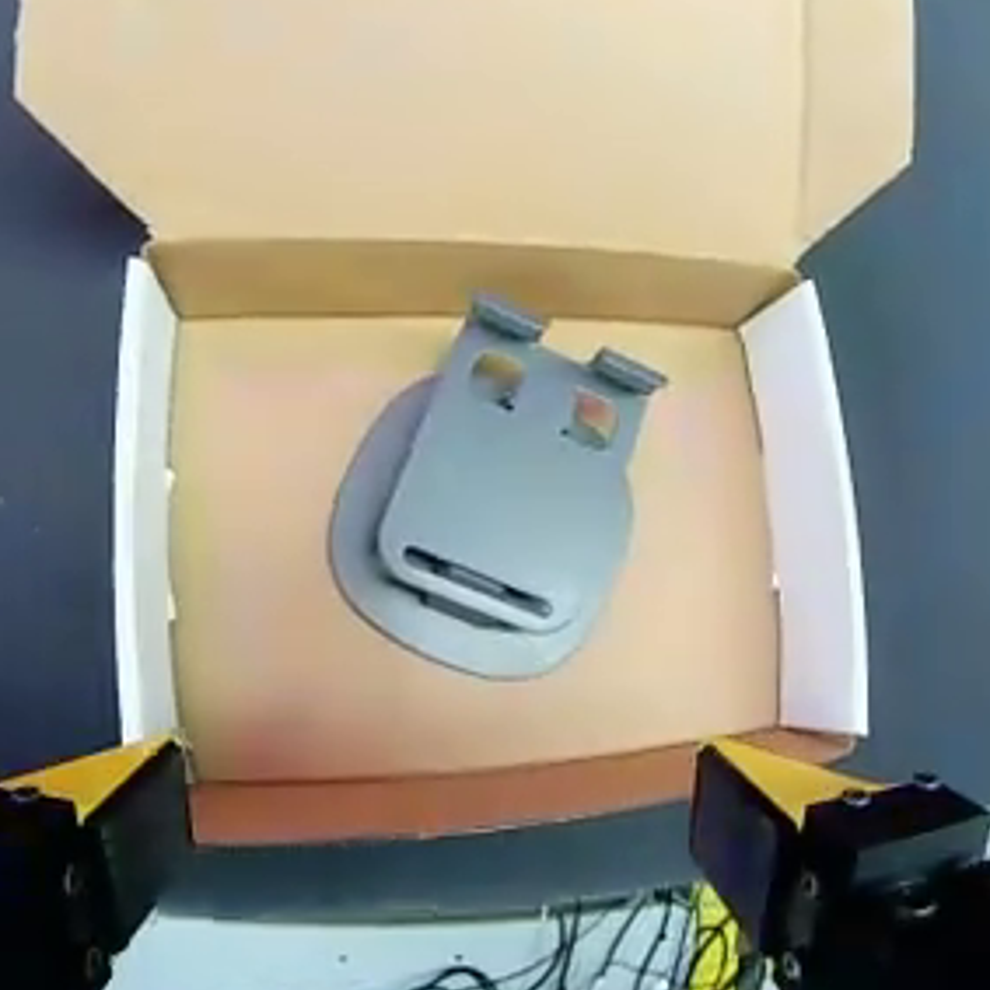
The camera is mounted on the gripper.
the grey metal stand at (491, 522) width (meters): 0.080
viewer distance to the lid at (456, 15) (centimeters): 16.2
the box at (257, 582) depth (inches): 7.8
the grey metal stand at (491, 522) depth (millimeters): 190
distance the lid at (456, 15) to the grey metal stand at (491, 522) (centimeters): 13.4
